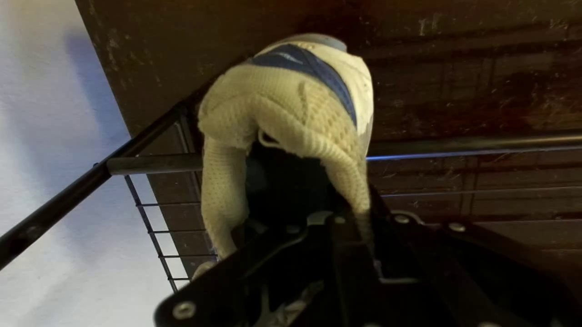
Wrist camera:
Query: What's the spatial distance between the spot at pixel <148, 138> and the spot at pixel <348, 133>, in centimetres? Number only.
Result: 25.6
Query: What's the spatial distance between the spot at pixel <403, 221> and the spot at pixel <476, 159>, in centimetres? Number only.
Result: 30.8
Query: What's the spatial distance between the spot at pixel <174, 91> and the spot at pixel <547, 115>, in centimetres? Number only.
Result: 40.8
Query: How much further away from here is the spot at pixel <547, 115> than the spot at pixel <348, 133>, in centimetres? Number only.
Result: 22.4
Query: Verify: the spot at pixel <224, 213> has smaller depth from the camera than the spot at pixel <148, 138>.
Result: Yep.
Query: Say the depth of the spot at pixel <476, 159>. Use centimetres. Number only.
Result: 38.2
